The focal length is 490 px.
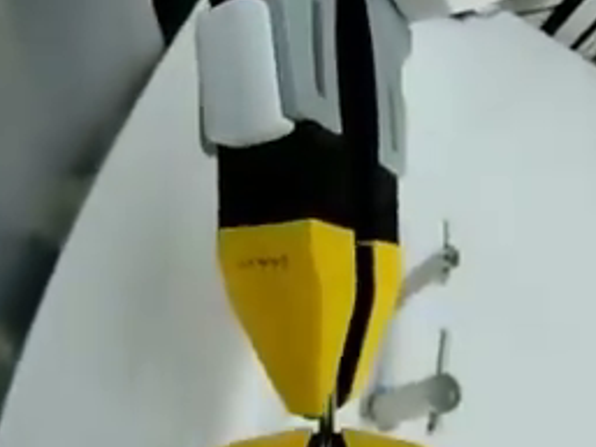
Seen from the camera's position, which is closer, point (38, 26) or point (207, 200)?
point (38, 26)

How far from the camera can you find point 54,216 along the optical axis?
272 millimetres

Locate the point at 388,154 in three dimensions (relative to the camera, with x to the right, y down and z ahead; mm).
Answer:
(27, -21, 147)

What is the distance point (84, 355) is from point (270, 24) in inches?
7.62

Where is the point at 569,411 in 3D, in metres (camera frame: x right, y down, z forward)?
(0.194, 0.136, 0.296)

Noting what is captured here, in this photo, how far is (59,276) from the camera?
0.773 ft

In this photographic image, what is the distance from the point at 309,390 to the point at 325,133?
57mm

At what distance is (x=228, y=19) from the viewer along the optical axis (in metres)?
0.099

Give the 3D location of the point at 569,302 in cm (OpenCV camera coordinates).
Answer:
(21.2, 6.3, 34.1)

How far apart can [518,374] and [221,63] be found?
290 mm

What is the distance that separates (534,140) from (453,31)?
139mm

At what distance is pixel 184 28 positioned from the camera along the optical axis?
342 mm

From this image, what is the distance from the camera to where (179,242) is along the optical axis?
26.7 centimetres

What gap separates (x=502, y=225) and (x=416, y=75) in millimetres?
149

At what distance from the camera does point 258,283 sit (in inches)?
4.08

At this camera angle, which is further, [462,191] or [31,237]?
[462,191]

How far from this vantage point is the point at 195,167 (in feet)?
0.958

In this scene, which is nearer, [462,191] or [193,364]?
[193,364]

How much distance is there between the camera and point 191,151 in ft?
0.970

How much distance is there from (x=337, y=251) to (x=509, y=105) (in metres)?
0.393

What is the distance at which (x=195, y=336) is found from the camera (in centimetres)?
24.7

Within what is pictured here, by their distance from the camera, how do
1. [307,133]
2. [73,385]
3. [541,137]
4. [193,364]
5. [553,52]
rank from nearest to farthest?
[307,133] → [73,385] → [193,364] → [541,137] → [553,52]

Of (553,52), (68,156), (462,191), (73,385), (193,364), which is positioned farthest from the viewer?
(553,52)
